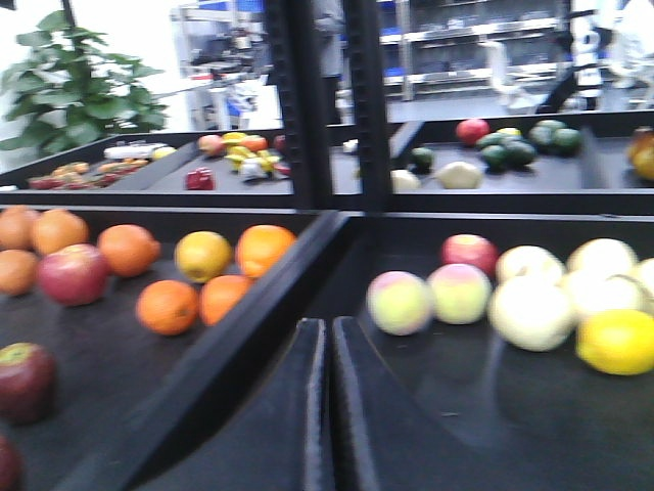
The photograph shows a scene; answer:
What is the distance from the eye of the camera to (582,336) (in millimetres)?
538

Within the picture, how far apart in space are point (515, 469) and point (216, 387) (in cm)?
27.7

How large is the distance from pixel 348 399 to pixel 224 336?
0.487 metres

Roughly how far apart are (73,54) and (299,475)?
3.133 metres

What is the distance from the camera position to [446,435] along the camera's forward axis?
0.237 feet

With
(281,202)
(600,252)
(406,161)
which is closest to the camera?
(600,252)

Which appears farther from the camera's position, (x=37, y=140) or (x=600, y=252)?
(x=37, y=140)

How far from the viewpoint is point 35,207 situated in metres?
1.133

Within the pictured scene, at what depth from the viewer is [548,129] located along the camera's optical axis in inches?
53.73

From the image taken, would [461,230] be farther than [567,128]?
No

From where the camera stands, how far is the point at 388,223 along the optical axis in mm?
846

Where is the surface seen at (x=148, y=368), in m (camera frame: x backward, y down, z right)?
(-0.630, 0.170, -0.217)

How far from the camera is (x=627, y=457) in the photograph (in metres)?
0.433

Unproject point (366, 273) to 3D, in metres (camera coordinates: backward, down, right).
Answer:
(-0.808, 0.068, 0.067)

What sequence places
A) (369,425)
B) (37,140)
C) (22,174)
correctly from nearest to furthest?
(369,425) < (22,174) < (37,140)

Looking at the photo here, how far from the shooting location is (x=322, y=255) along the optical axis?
2.456ft

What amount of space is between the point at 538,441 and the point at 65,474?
0.439m

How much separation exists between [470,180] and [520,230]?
0.290m

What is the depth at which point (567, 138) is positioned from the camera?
50.65 inches

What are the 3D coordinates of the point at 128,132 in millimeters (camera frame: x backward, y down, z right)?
(-2782, -539, -1072)

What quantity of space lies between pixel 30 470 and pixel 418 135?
128.8 cm

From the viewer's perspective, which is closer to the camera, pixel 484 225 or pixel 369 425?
pixel 369 425

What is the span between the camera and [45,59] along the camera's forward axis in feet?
8.750
